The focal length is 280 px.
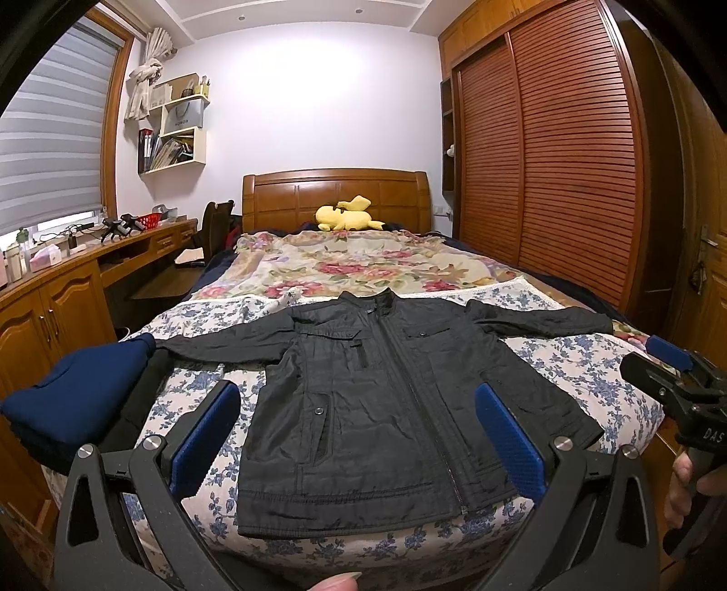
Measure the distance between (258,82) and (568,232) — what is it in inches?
90.19

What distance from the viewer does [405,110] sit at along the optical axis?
72.60 inches

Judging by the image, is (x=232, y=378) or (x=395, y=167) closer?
(x=232, y=378)

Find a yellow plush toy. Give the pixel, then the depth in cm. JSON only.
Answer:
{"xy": [348, 217], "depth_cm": 184.0}

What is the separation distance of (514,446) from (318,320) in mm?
638

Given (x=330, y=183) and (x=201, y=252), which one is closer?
(x=201, y=252)

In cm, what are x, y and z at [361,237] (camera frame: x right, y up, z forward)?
(3.4, 43.6, 173.6)

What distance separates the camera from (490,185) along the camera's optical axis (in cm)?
137.9

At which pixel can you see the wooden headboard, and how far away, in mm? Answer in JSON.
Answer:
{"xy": [336, 193], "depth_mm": 1957}

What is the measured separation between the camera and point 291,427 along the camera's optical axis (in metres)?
0.357

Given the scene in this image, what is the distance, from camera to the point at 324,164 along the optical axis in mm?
1936

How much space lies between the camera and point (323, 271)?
3.908ft

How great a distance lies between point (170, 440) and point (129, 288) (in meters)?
1.606

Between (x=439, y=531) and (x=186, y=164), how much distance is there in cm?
234.5

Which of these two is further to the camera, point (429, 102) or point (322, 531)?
point (429, 102)

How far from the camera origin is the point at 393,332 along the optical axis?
660mm

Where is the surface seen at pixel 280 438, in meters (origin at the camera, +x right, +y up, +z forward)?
(-0.099, -0.173, 0.329)

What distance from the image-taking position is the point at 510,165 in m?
1.161

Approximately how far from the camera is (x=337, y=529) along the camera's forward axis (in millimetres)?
224
